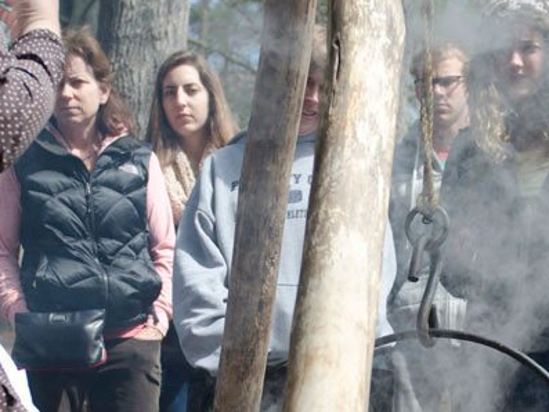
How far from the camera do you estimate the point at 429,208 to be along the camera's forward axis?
2.25 metres

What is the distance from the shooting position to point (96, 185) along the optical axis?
3652 millimetres

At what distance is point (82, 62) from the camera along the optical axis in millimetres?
3829

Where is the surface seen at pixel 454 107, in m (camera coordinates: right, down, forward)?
(0.58, -0.32, 3.67)

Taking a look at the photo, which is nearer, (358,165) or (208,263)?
(358,165)

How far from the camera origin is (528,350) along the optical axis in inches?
121

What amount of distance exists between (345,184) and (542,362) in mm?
1655

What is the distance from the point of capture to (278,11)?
231 centimetres

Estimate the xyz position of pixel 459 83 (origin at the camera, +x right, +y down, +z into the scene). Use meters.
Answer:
(0.59, -0.39, 3.59)

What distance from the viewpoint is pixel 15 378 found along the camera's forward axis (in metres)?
1.56

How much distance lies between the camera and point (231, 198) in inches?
137

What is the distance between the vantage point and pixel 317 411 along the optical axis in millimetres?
1512

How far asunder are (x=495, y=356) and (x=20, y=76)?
1.97 m

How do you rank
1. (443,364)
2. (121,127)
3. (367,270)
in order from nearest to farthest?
(367,270) → (443,364) → (121,127)

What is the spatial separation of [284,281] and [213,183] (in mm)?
453

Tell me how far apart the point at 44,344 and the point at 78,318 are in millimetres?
128

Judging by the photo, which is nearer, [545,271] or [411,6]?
[545,271]

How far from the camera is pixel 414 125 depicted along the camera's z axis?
3.83 meters

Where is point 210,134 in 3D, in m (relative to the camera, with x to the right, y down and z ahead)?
(-0.22, -0.25, 4.06)

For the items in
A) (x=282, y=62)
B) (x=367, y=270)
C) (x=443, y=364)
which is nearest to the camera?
(x=367, y=270)

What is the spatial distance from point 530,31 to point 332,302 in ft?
6.09

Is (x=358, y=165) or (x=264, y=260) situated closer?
(x=358, y=165)

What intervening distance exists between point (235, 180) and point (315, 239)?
6.25 feet
